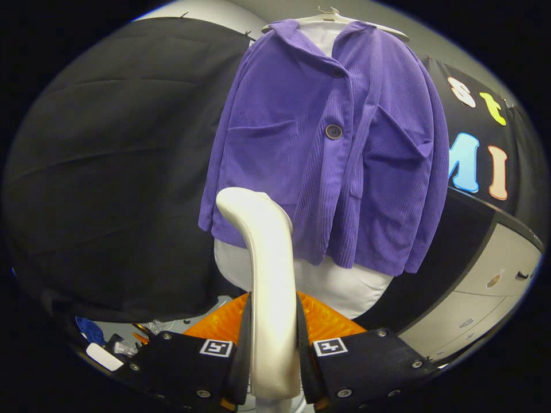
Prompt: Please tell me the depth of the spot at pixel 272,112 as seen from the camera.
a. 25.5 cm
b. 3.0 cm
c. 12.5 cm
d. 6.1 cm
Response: a

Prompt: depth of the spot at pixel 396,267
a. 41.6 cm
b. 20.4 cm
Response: b

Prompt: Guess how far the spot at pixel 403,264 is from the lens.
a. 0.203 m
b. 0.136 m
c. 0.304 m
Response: a

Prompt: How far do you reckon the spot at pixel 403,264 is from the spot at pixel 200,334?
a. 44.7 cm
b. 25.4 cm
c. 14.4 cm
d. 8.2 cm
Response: b

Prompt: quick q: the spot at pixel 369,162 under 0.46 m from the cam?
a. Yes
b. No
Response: a

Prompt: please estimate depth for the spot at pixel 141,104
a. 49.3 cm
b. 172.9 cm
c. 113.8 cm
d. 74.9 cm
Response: a

